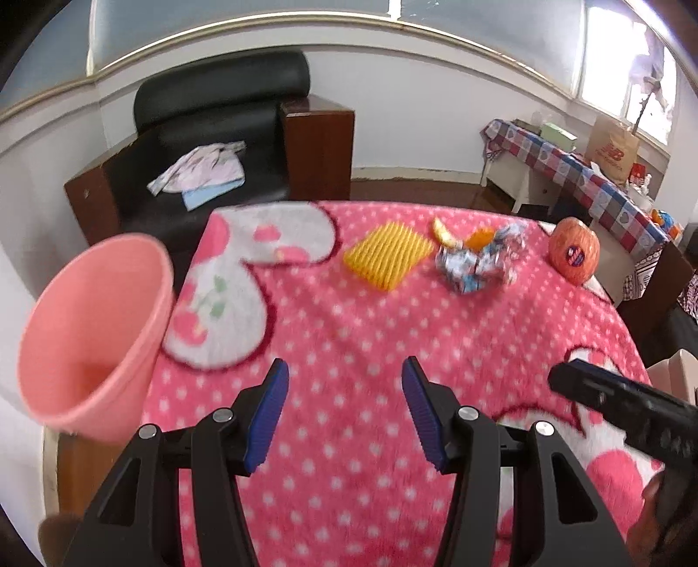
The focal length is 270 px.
Which is more close to camera, the spot at [391, 423] or the spot at [252, 462]?
The spot at [252, 462], I think.

Looking at this photo, would you say the spot at [513, 206] is nearer to the camera than the spot at [376, 121]?
no

What is the depth value of the spot at [243, 148], in millimetres?
914 mm from the camera.

Would you say the spot at [417, 153] or the spot at [466, 335] is farther from the camera?
The spot at [417, 153] is the farther one.

Checking: how far is the spot at [376, 121] from the spot at [252, 462], in millimetres?
They're about 1581 mm apart.

